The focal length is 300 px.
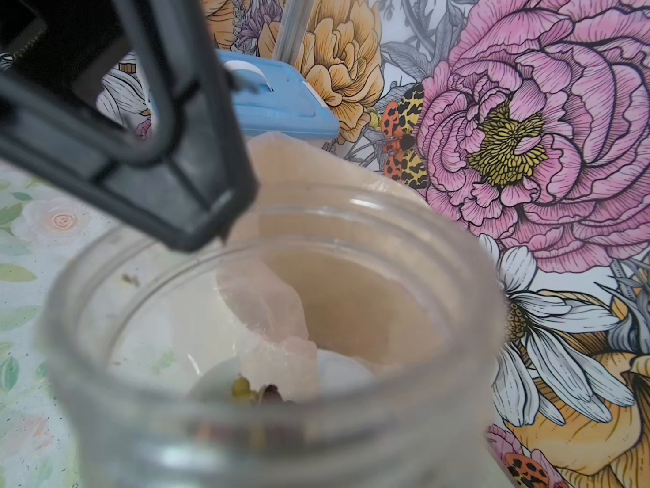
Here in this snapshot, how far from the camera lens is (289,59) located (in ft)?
2.227

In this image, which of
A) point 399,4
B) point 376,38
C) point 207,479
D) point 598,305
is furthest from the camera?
point 376,38

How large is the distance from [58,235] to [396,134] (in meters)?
0.566

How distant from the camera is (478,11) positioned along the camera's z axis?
17.27 inches

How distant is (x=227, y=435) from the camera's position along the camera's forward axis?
189 mm

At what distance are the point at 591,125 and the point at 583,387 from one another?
307mm

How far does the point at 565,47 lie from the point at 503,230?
20.6 cm

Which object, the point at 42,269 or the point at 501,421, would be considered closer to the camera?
the point at 42,269

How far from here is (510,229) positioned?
46.3 cm

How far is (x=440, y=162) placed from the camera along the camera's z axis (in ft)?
1.679

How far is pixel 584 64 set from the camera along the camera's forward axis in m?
0.384

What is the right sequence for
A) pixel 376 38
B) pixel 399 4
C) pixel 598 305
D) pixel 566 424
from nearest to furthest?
pixel 598 305, pixel 566 424, pixel 399 4, pixel 376 38

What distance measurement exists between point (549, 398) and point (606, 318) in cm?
13.4

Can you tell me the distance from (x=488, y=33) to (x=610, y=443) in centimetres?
51.5

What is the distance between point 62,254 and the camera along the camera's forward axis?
371 millimetres

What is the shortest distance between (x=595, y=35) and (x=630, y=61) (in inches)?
1.71

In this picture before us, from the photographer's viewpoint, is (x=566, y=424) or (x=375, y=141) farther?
(x=375, y=141)

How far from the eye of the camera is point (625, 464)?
42.2cm

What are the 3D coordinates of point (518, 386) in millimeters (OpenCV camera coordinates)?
(288, 203, 492)

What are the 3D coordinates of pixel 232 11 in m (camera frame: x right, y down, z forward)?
(-0.177, -0.407, 0.556)

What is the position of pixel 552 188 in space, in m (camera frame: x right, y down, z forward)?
(0.278, -0.063, 0.422)

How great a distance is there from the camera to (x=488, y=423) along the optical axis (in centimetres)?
53.3

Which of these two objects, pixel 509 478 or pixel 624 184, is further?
pixel 509 478
